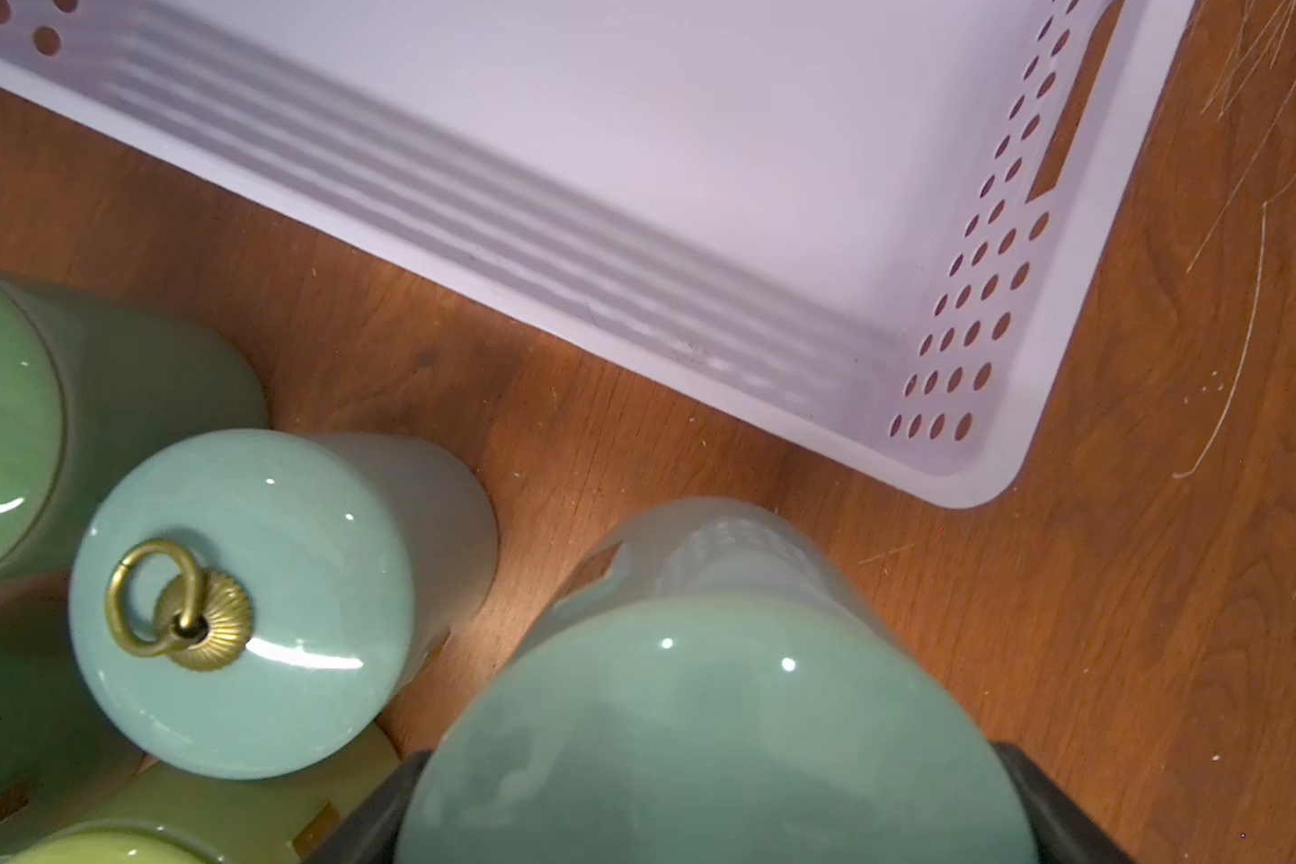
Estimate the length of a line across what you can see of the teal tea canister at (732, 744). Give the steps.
Real span ≈ 6.1 cm
Edge pixels: (441, 744), (989, 744)
Apparent span = 989 - 441 = 548 px
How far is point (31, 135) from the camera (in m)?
0.216
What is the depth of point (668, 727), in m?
0.063
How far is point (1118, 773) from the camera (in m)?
0.250
